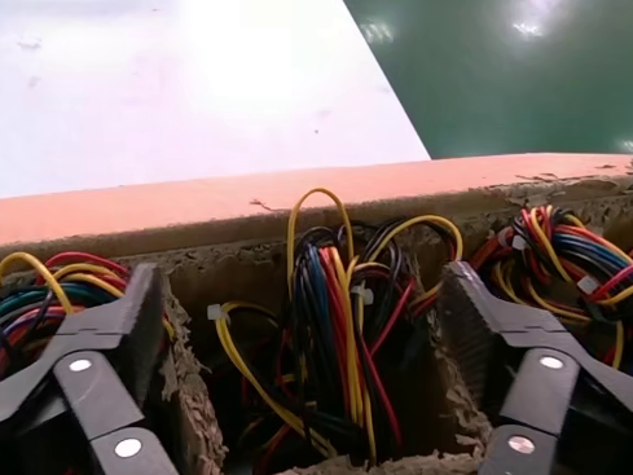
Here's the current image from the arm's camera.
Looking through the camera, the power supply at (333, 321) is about 188 millimetres away.
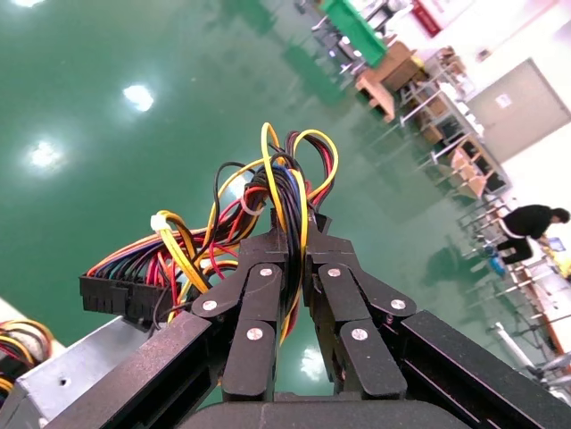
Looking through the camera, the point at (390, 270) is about 3466 millimetres away.
